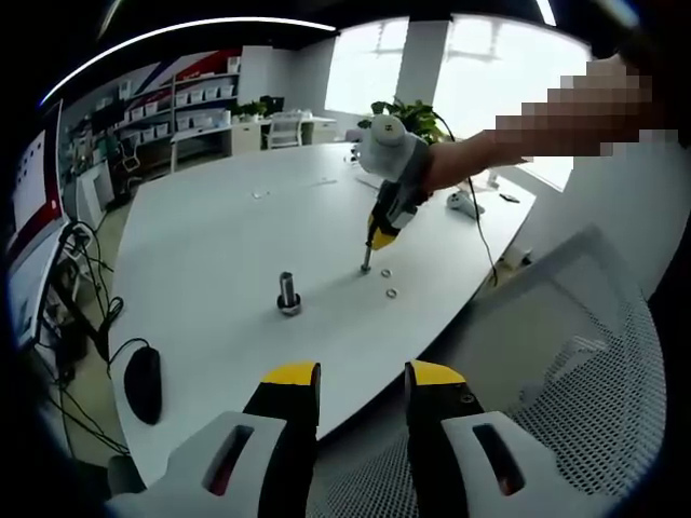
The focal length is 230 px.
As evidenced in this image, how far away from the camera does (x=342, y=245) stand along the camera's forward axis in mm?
480

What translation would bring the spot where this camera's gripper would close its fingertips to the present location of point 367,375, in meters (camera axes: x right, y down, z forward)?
(0.017, 0.095, 0.146)

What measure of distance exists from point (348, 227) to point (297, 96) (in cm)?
562.4

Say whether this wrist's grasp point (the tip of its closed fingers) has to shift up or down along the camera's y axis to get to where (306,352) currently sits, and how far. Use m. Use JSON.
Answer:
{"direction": "down", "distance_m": 0.069}

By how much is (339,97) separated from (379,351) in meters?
4.778

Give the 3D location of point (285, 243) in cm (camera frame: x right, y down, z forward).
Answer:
(-14.7, -4.0, 45.9)

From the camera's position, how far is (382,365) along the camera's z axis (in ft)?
0.931

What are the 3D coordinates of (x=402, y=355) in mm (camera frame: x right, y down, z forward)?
(65, 131, 299)

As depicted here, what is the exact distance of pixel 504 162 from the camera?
0.786 ft

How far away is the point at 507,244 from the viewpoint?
62.2 cm

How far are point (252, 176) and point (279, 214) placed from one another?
34.5 centimetres

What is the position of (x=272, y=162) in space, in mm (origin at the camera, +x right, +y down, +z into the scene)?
(-374, -449, 904)

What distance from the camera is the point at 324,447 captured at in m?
0.195

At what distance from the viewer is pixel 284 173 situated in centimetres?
79.6

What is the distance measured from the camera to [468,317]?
0.367 m

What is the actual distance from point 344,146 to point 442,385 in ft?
4.836

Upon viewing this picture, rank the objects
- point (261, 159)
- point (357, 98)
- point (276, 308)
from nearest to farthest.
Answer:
point (276, 308), point (261, 159), point (357, 98)

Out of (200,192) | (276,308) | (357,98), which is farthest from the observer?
(357,98)

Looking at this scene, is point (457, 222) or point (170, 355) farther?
point (457, 222)

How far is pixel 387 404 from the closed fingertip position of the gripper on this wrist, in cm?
18.2

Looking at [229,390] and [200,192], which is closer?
[229,390]

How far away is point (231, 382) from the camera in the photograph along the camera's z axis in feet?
0.746

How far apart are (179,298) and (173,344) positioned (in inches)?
3.70

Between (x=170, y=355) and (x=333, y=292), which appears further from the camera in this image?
(x=333, y=292)

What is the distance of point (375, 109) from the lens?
96.9 centimetres

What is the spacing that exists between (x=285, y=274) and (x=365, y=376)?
170 mm

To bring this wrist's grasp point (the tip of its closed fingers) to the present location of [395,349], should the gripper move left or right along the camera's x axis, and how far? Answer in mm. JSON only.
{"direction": "right", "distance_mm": 59}
